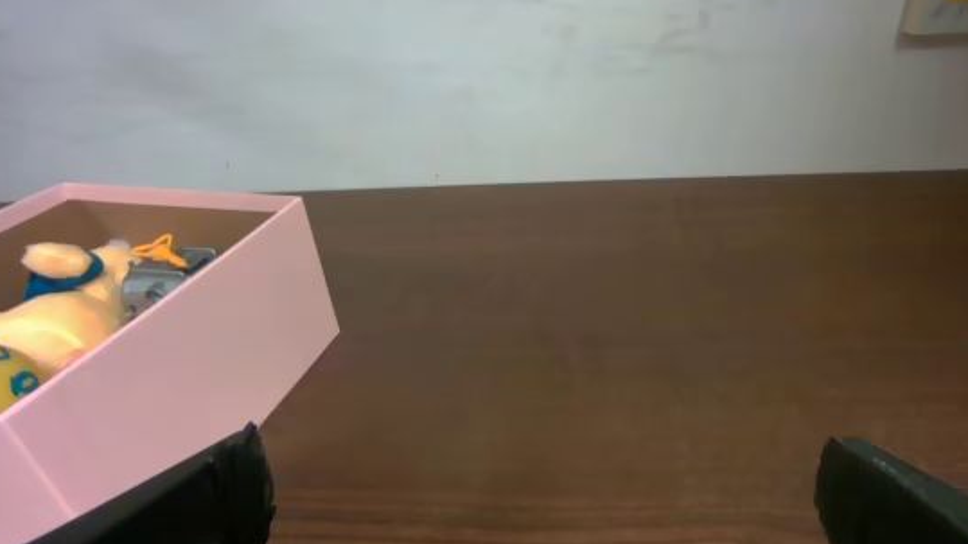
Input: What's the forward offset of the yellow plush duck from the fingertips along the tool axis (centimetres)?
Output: The yellow plush duck: 21 centimeters.
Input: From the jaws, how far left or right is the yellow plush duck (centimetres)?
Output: 28 centimeters to the left or so.
